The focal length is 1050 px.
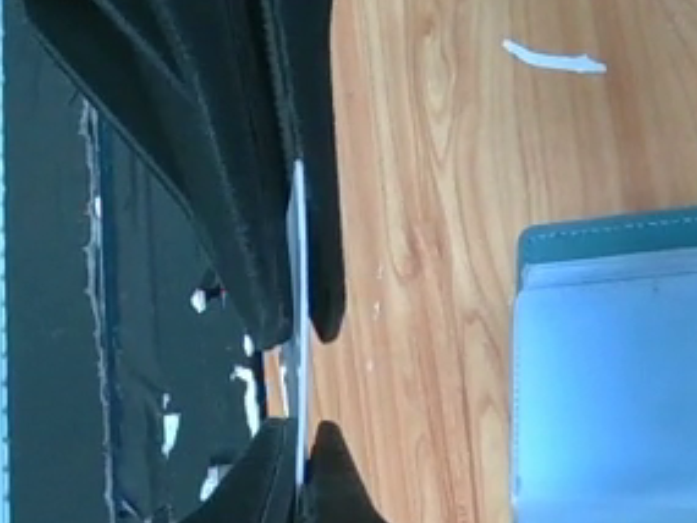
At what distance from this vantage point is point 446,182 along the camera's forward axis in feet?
1.003

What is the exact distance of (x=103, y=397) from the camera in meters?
0.362

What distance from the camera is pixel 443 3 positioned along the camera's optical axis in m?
0.321

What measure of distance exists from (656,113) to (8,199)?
0.851ft

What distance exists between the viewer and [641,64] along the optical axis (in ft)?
0.913

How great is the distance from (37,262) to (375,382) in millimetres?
162

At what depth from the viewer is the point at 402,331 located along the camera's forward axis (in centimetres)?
30.3

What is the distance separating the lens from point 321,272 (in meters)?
0.151

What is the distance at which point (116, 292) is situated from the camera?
1.230 ft

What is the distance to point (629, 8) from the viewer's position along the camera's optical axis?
0.284 meters

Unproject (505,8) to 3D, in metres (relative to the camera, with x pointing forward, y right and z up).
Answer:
(0.307, 0.045, 0.073)

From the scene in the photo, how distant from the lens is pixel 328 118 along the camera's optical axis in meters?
0.145

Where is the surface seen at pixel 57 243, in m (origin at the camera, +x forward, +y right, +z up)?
(0.396, -0.109, 0.007)

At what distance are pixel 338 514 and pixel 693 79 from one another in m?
0.198

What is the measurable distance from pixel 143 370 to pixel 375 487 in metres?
0.104

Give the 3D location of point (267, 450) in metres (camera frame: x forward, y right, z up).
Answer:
(0.132, -0.010, -0.024)

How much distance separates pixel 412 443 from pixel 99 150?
0.175 metres

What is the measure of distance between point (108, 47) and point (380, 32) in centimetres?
16.9
